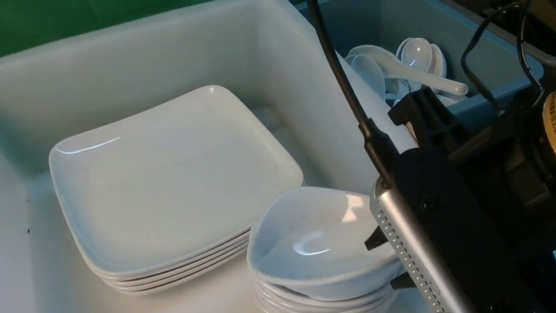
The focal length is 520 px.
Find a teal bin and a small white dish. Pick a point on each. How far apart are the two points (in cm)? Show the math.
Teal bin: at (366, 22), depth ≈ 77.9 cm
Small white dish: at (169, 177), depth ≈ 57.6 cm
Offset in the image plane ≈ 35.4 cm
Depth offset = 77.9 - 57.6 = 20.3 cm
Distance = √(offset in the image plane² + depth offset²) = √(35.4² + 20.3²) = 40.8 cm
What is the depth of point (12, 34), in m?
0.602
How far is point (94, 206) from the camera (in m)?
0.552
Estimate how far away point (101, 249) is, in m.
0.503
